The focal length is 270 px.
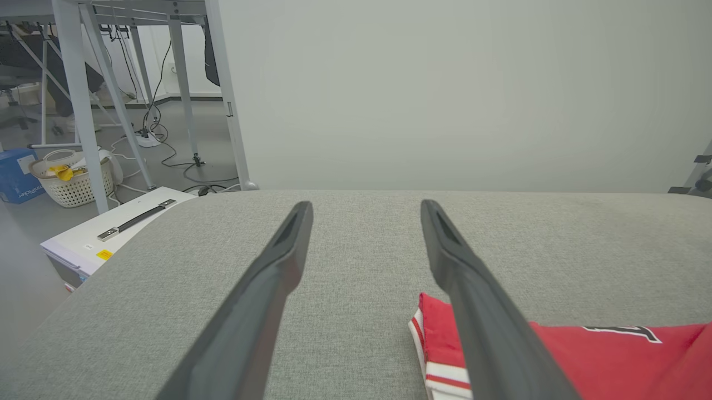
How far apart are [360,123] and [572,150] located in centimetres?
47.7

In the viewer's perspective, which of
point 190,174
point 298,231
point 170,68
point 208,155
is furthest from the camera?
point 170,68

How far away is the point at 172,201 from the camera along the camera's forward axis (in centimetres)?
71.5

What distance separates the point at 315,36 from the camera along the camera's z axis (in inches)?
20.40

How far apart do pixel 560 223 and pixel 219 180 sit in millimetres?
1166

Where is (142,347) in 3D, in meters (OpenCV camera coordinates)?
(-0.168, 0.124, 0.207)

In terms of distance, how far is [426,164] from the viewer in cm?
63.2

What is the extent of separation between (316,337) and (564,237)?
12.51 inches

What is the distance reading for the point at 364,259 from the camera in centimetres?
29.1

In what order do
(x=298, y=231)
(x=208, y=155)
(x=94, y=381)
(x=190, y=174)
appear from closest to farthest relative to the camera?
1. (x=298, y=231)
2. (x=94, y=381)
3. (x=190, y=174)
4. (x=208, y=155)

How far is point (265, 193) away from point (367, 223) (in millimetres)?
186

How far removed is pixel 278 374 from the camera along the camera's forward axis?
0.19 meters

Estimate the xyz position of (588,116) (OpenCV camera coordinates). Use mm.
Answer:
(492, -157, 552)

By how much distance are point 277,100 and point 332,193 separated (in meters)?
0.28

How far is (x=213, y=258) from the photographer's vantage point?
29.4cm

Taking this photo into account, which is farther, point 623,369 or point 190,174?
point 190,174

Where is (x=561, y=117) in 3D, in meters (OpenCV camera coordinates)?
(0.435, -0.156, 0.558)

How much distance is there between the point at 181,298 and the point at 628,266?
1.524ft

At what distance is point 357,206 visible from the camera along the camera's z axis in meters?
0.39

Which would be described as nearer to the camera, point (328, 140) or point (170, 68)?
point (328, 140)

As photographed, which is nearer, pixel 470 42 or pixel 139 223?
pixel 470 42

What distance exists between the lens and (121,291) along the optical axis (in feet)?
0.84

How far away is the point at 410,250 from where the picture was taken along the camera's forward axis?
0.30 meters
